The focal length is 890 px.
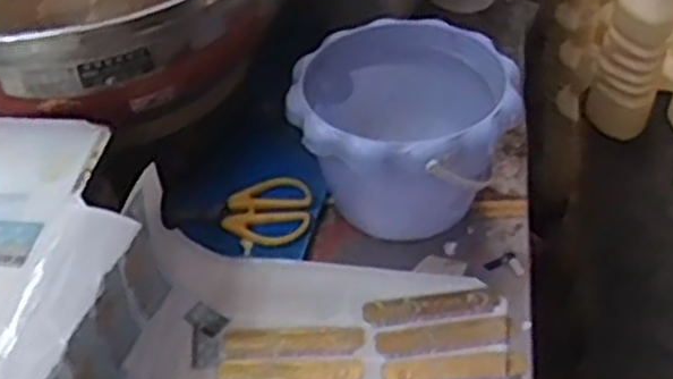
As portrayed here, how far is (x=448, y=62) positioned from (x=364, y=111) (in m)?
0.079

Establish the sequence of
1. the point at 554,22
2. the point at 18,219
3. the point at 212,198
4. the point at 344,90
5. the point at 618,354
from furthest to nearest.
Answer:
the point at 554,22, the point at 618,354, the point at 212,198, the point at 344,90, the point at 18,219

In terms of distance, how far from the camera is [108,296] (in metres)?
0.543

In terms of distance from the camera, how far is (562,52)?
1.577 metres

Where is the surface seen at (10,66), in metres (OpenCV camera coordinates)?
(-0.199, -0.075, 0.543)

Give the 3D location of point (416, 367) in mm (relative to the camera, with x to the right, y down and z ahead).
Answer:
(52, 114, 570)

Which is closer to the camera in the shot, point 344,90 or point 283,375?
point 283,375

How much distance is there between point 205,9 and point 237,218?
16.6cm

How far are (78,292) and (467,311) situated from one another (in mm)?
272

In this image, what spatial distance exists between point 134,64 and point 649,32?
688mm

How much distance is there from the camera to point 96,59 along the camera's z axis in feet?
1.812

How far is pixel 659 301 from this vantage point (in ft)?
3.043

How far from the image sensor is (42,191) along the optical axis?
1.714 ft

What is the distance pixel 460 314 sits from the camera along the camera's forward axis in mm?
608

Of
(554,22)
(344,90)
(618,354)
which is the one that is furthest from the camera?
(554,22)

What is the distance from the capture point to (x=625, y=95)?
110.5 centimetres

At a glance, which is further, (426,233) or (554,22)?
(554,22)

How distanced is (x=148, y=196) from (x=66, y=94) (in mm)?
82

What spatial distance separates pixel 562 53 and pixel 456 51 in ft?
3.187

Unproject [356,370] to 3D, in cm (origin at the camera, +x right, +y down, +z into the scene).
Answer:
(1.3, 11.7, 57.2)

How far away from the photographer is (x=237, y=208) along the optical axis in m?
0.677

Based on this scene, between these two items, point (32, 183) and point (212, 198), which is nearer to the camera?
point (32, 183)

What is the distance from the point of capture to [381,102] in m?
0.648
